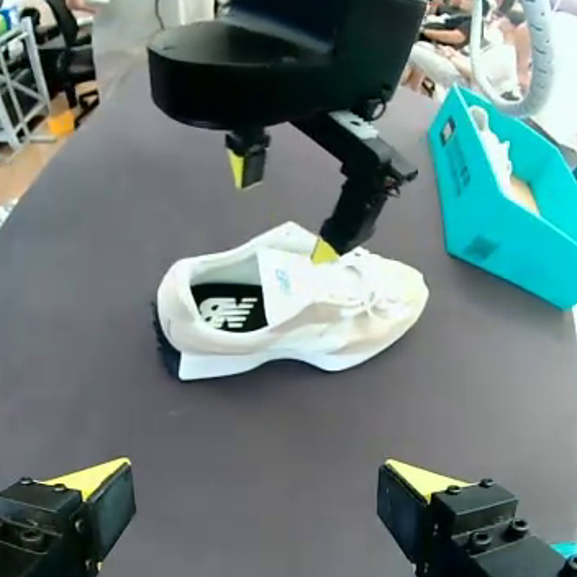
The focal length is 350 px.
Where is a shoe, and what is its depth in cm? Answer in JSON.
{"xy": [292, 304], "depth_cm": 28.7}
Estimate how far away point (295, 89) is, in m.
0.100
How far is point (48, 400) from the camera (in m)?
0.311
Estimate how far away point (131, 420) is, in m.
0.317
